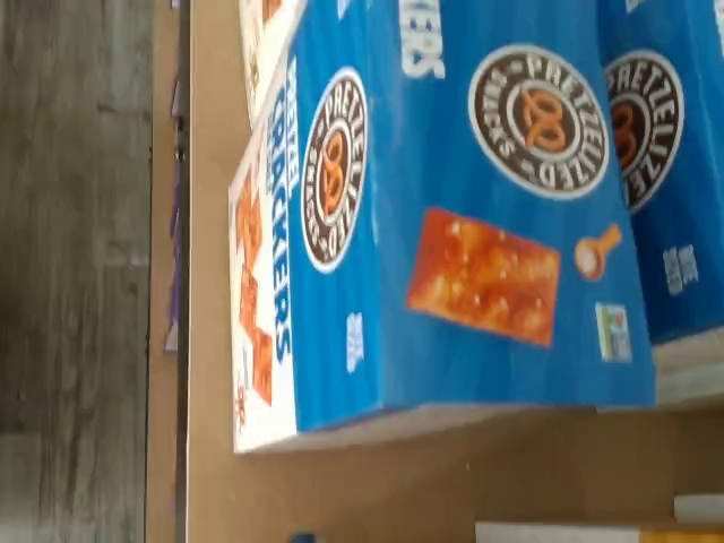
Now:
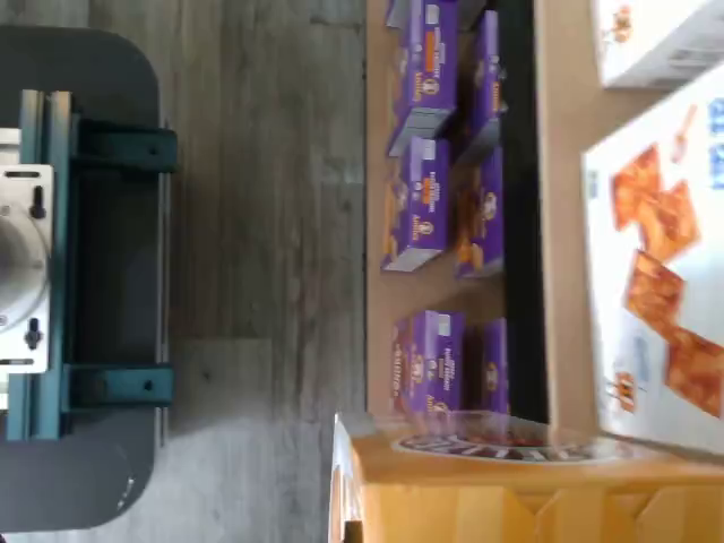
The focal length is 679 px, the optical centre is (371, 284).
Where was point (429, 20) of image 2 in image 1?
hidden
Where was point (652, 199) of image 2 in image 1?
[248, 216]
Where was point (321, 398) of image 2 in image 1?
[98, 494]
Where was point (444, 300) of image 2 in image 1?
hidden
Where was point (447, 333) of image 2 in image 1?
hidden
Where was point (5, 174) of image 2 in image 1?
out of view
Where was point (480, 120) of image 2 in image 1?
hidden
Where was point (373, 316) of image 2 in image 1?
[154, 400]
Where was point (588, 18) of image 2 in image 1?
[239, 71]
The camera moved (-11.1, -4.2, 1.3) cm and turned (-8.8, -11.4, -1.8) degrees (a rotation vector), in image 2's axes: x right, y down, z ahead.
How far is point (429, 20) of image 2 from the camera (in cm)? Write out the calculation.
Same point in image 1: hidden, so can't triangulate
Estimated depth ≈ 83.6 cm
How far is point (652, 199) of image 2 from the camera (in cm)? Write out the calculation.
Same point in image 1: (248, 216)
Lens distortion: small
Corrected for the turn = (248, 216) rotated by (8.8, 11.4, 1.8) degrees = (387, 108)
Parallax in x = 387 - 652 = -265 px
Pixels from centre = 387 - 371 = 16 px
Depth = (focal length × move right - pixels from centre × move ahead) / parallax = (679 × (-11.1) - 16 × 1.3) / (-265) = (-7536.9 - 20.8) / (-265) = -7557.7 / (-265) = 28.5 cm
